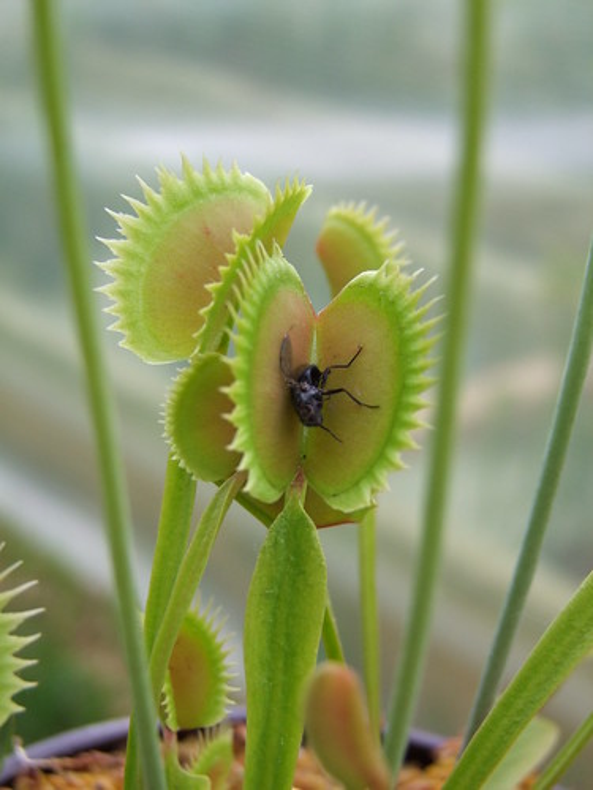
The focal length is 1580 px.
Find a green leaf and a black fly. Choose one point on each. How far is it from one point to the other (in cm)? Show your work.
Green leaf: at (370, 381), depth ≈ 12.0 cm
Black fly: at (312, 387), depth ≈ 12.0 cm
Offset in the image plane ≈ 0.4 cm
Depth offset = 12.0 − 12.0 = 0.0 cm
Distance = √(offset in the image plane² + depth offset²) = √(0.4² + 0.0²) = 0.4 cm
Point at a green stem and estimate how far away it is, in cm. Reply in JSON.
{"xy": [190, 579], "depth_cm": 11.6}
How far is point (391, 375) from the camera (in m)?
0.119
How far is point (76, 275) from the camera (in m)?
0.090
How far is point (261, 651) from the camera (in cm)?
11.7
